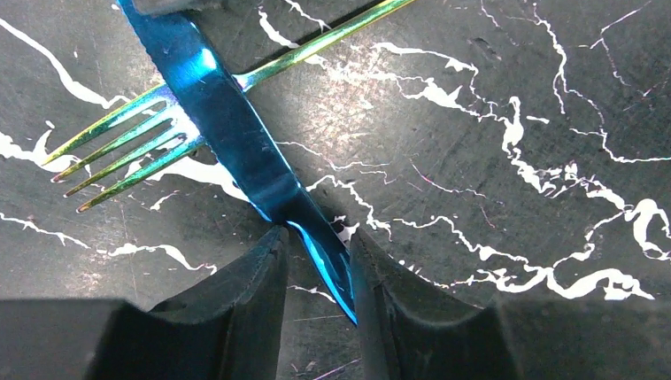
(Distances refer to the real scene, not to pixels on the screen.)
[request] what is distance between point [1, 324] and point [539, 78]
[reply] About 17.8 centimeters.
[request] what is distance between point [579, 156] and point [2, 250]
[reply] About 23.3 centimeters.
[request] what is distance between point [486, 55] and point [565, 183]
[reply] About 7.6 centimeters.
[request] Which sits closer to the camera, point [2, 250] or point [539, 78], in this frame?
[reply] Point [2, 250].
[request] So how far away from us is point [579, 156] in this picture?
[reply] About 17.6 centimeters.
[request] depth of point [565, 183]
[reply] About 17.9 centimeters.
